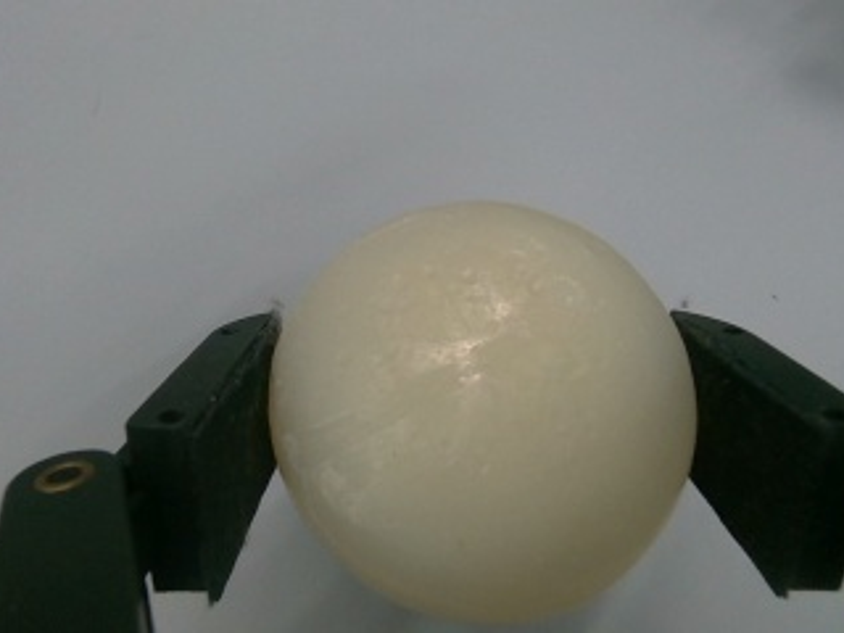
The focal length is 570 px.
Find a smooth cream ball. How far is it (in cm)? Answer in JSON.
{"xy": [486, 418], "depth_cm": 7.3}
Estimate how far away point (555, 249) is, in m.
0.084
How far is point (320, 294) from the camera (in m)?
0.088
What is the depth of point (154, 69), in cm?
20.0
